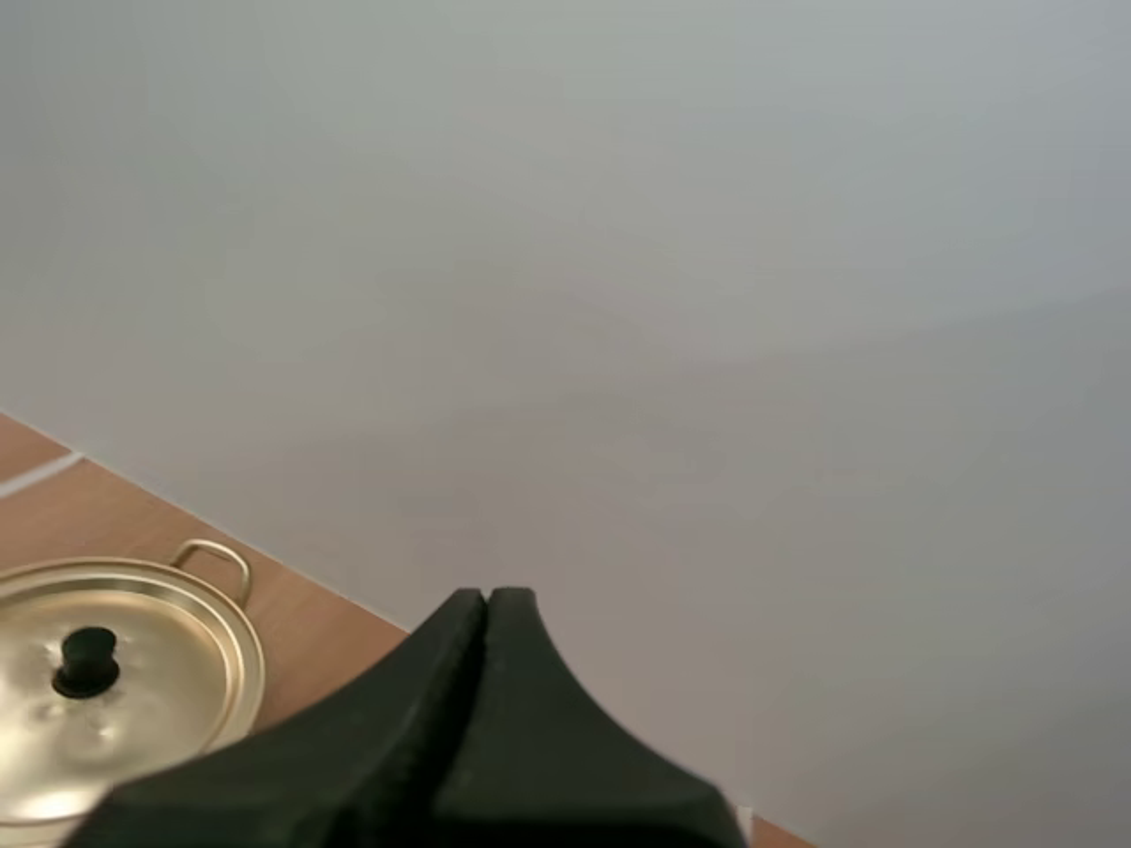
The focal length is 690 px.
Question: What is the longest dimension of the black knob near (x=87, y=659) in centimetres?
Answer: ~3.4 centimetres.

Question: What's the z-distance of the black knob near (x=87, y=659) from the camera in centimetres?
Answer: ~32.6 centimetres.

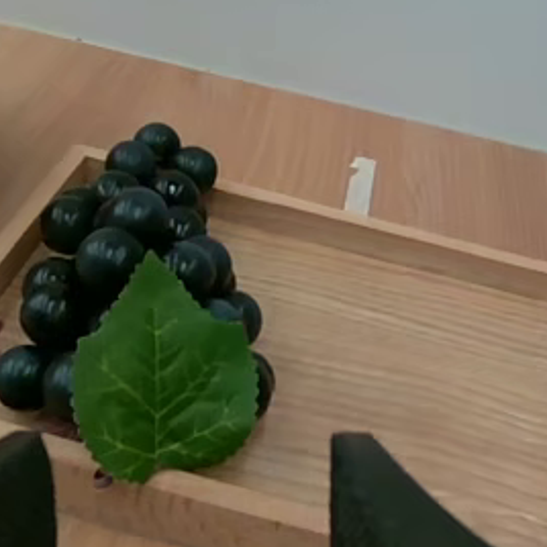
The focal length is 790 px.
Question: What's the z-distance of the wooden tray near (x=480, y=368) from the camera in centimetres?
Answer: ~30.5 centimetres.

